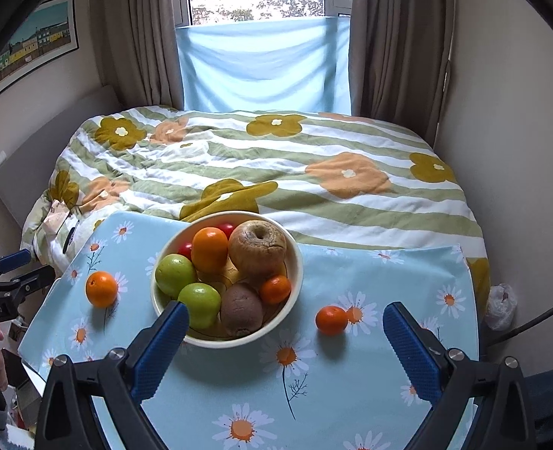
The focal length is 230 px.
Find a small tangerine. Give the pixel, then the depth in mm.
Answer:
(331, 319), 233 mm

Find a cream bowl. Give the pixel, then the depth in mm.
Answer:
[294,280], 267 mm

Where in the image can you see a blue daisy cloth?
(322, 397)

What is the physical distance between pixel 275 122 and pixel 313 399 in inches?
41.68

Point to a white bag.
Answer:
(501, 311)

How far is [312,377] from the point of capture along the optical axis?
0.699 ft

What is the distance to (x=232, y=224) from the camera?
0.345 m

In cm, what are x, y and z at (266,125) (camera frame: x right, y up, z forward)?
(-4.8, 45.3, 100.1)

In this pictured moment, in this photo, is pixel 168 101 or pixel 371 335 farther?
pixel 168 101

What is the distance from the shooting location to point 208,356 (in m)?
0.234

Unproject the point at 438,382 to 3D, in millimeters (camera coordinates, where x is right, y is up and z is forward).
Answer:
(55, -52, 51)

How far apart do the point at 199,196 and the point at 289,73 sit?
102.2cm

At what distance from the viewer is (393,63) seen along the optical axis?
91.4 cm

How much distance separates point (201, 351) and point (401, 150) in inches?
40.01

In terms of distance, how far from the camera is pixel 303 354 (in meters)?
0.233

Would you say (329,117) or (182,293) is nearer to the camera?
(182,293)

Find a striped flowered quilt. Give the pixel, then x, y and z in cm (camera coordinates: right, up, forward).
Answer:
(284, 168), at (2.6, 19.4, 79.0)

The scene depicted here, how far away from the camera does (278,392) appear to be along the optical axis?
20.4 cm

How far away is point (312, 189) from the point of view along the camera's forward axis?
0.676 m

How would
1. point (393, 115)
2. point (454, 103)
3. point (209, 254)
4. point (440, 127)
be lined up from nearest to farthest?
1. point (209, 254)
2. point (454, 103)
3. point (440, 127)
4. point (393, 115)

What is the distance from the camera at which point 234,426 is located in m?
0.176

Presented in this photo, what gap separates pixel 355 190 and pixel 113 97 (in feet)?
5.510
